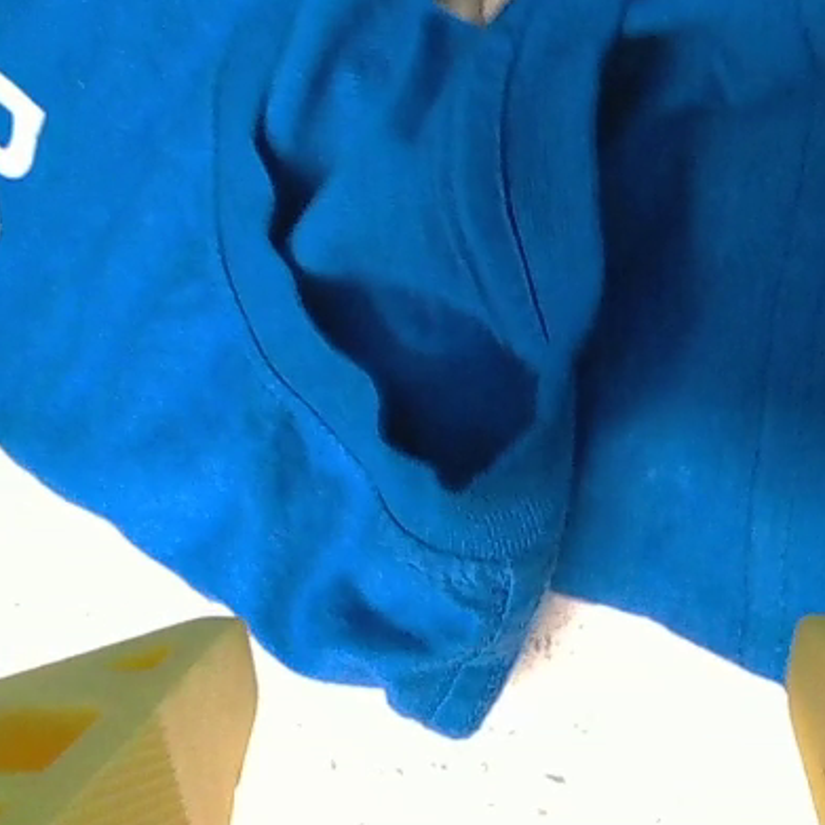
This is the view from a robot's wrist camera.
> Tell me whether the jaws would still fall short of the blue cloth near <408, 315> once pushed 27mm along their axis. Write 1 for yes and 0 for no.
1
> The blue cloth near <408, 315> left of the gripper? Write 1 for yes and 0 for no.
1
